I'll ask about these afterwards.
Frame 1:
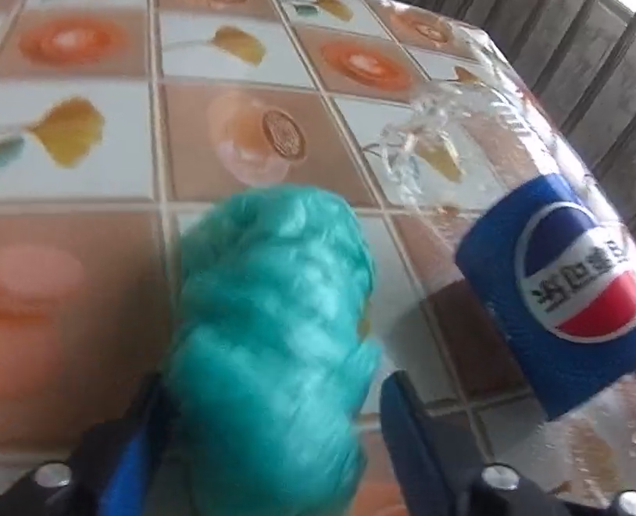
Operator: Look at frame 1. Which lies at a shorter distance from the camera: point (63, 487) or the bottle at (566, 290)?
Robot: Point (63, 487)
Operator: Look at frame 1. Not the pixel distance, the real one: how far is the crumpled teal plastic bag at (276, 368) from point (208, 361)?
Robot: About 1.4cm
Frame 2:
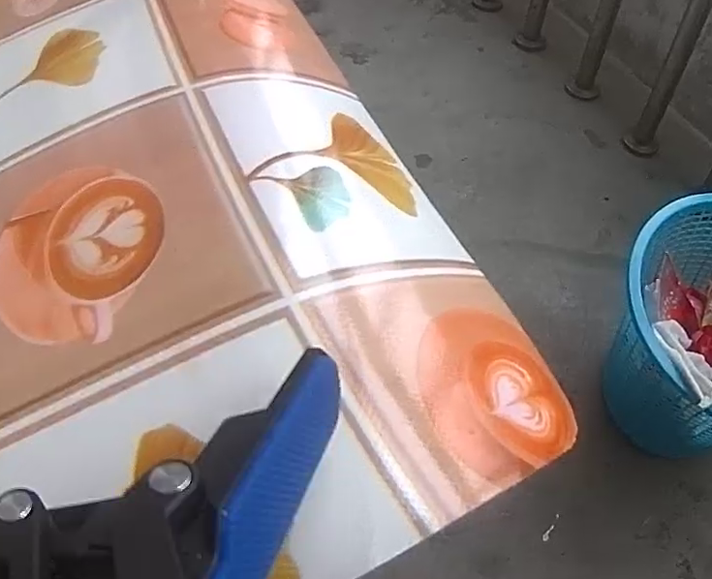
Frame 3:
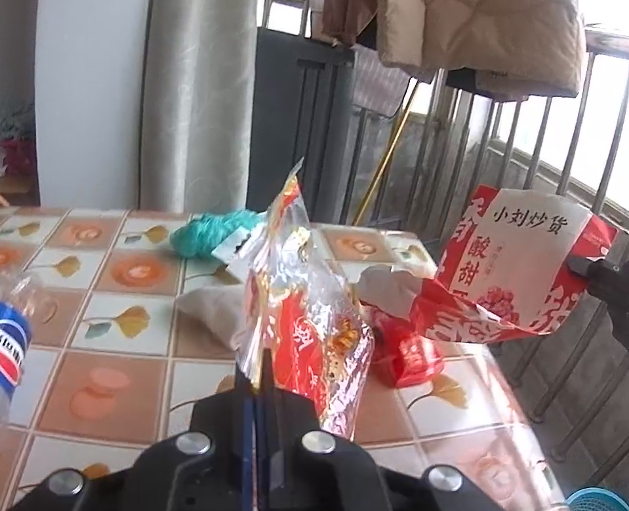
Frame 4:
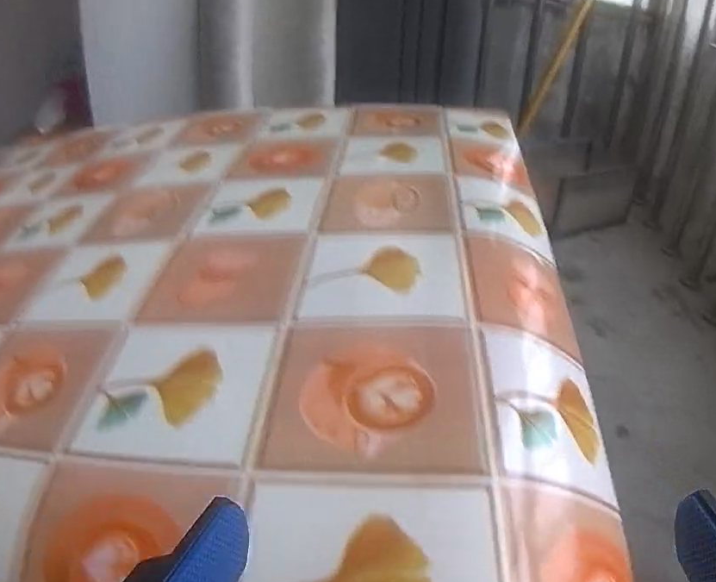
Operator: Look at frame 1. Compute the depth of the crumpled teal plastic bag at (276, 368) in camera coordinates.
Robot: About 9.7cm
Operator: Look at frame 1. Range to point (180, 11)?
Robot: About 29.8cm
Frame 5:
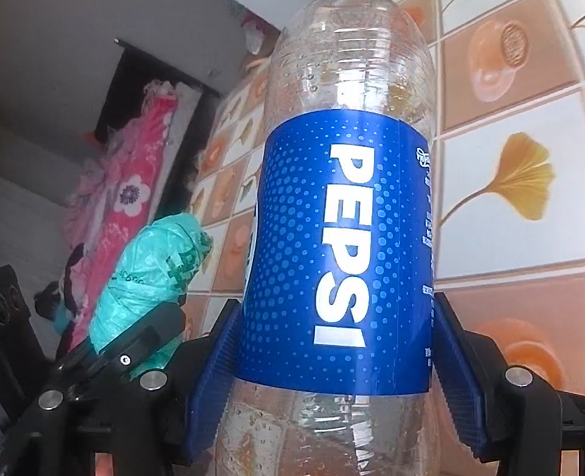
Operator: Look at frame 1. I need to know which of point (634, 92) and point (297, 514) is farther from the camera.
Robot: Point (634, 92)
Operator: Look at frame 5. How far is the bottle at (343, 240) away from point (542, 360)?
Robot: About 11.0cm
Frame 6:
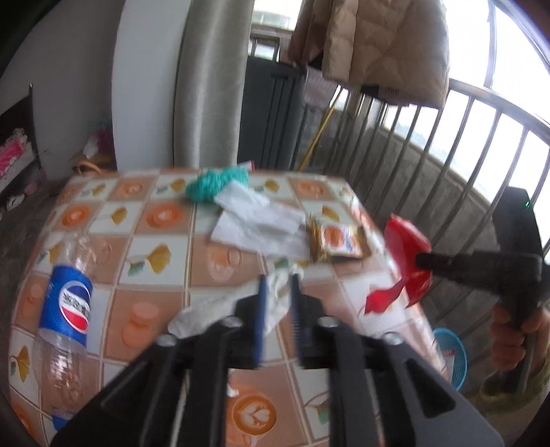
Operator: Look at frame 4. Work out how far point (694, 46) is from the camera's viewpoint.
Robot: About 110.7cm
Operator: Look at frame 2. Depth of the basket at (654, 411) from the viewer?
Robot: About 50.2cm
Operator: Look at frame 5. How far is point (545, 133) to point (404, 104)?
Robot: About 10.9cm
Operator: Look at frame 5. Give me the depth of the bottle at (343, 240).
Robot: About 9.6cm
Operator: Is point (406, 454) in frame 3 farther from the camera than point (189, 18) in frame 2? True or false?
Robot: True
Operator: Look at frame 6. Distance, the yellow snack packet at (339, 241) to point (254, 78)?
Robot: About 74.9cm
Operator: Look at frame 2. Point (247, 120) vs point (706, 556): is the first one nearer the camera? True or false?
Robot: True
